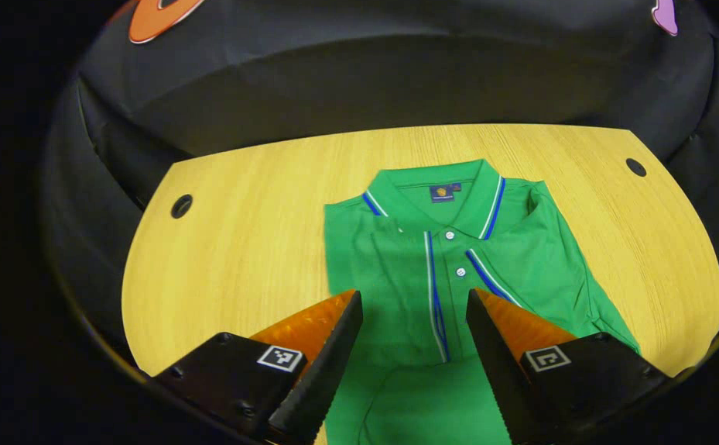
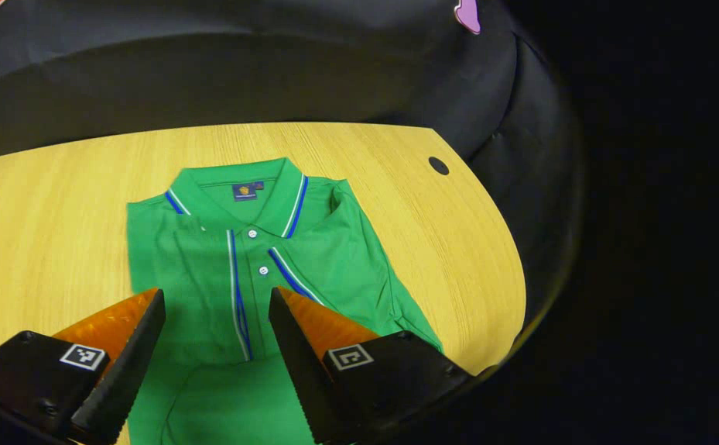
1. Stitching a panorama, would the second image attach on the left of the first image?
no
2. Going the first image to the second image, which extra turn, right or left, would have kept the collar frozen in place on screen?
left
